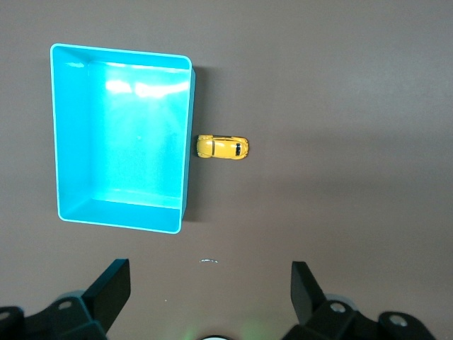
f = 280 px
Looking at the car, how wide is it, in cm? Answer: It measures about 4.5 centimetres.
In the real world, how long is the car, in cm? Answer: Roughly 10.7 centimetres at its longest.
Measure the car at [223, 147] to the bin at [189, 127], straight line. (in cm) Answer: Somewhere around 7.9 centimetres.
